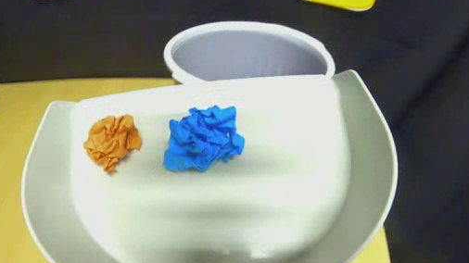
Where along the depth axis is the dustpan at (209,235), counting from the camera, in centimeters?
around 15.2 cm
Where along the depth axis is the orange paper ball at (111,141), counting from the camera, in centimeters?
around 17.7 cm
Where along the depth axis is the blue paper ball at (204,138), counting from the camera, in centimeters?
around 16.8 cm
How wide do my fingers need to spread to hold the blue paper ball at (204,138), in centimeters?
around 4.3 cm
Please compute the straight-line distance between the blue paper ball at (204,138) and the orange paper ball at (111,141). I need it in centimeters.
around 5.8 cm
